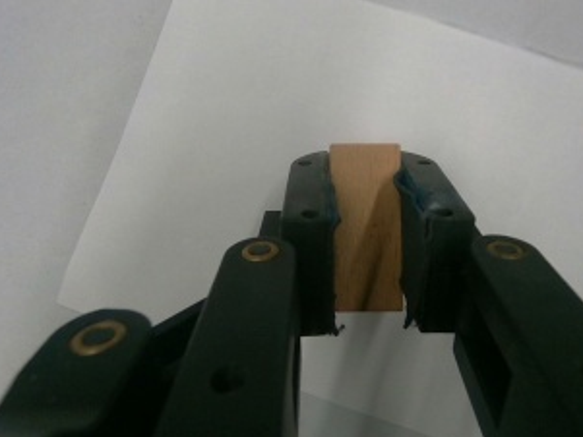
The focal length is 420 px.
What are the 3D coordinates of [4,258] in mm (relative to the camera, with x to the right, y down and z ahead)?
(-76, 11, 121)

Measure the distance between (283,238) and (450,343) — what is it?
5.7cm

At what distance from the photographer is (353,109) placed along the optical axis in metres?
0.111

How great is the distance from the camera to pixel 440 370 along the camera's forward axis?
105 mm

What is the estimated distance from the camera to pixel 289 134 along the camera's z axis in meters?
0.113

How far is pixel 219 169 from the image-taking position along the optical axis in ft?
0.378

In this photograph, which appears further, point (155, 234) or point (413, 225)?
point (155, 234)

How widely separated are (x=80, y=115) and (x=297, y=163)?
6.2cm

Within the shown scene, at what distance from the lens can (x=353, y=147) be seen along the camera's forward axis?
0.319 ft

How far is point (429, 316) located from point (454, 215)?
0.022 metres

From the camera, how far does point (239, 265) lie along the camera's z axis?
0.245 feet

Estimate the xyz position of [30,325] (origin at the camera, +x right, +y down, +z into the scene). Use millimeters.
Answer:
(-69, 29, 119)

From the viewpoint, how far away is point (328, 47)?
0.113 m

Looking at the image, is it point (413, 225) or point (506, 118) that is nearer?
point (413, 225)

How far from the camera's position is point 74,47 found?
122 mm

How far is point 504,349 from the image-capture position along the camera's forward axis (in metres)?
0.061

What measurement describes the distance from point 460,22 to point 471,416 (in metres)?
0.105

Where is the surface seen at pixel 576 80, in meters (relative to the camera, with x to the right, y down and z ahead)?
(0.076, -0.037, 0.104)

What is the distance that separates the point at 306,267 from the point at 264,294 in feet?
0.056

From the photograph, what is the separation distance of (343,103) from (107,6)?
0.233ft
